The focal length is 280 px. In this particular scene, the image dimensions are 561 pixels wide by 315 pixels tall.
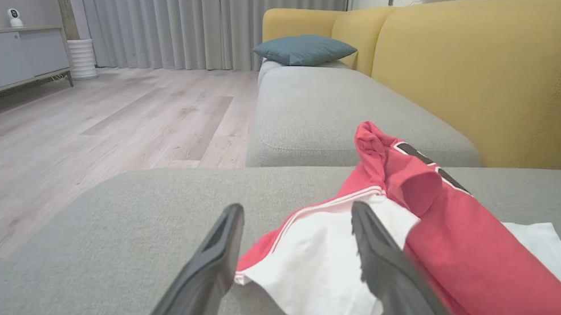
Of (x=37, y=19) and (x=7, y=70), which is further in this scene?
(x=37, y=19)

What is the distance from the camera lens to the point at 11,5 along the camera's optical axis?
7.848 feet

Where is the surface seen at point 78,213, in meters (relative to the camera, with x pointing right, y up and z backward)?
(-0.251, -0.070, -0.349)

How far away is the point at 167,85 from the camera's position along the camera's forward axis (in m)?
2.75

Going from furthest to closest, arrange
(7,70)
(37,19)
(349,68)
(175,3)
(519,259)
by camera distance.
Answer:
(175,3) > (37,19) > (7,70) > (349,68) > (519,259)

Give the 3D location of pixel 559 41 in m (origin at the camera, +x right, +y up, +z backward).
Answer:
(0.554, 0.234, -0.522)

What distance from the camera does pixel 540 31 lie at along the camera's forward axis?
564mm

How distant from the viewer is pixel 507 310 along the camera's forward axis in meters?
0.15

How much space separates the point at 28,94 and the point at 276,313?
3.00 meters

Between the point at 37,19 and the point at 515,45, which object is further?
the point at 37,19

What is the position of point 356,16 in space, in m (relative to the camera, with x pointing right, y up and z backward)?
(0.512, 0.937, -1.922)

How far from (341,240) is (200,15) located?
376.9 centimetres

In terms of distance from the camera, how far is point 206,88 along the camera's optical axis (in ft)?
8.91

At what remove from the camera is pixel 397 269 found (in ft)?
0.23

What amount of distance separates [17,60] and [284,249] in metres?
2.73

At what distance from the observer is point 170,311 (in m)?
0.06

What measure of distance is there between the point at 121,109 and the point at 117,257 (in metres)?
2.03

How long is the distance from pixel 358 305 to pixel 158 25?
3948 millimetres

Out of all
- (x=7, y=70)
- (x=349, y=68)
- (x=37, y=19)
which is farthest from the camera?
(x=37, y=19)

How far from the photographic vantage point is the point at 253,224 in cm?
30.4

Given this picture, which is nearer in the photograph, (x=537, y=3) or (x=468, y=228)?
(x=468, y=228)

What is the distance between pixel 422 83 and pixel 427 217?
950 mm

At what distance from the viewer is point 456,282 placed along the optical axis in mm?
178
